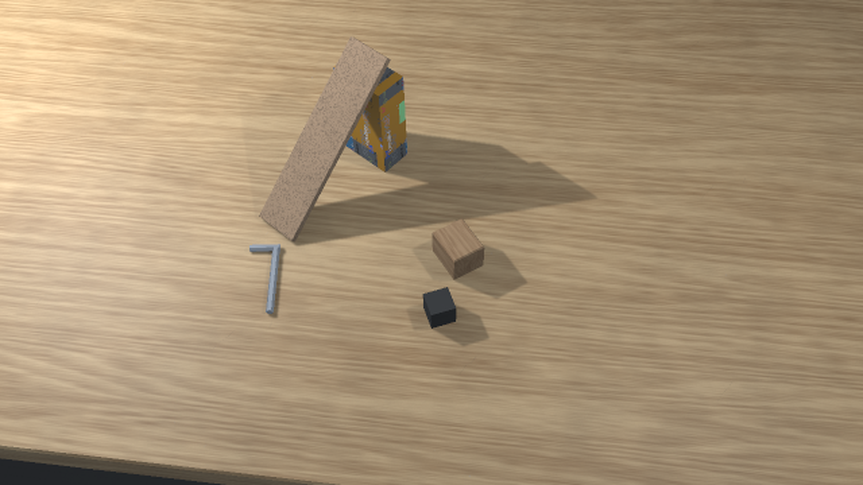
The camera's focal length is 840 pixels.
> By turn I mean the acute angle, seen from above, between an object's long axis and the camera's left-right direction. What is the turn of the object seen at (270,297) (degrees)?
about 89 degrees
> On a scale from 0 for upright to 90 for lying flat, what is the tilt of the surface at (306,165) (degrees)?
about 48 degrees
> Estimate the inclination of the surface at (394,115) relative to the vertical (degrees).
about 0 degrees
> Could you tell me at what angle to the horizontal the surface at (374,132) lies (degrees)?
about 90 degrees
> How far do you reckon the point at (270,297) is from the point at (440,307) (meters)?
about 0.164 m
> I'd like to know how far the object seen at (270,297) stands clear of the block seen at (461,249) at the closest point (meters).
about 0.152 m
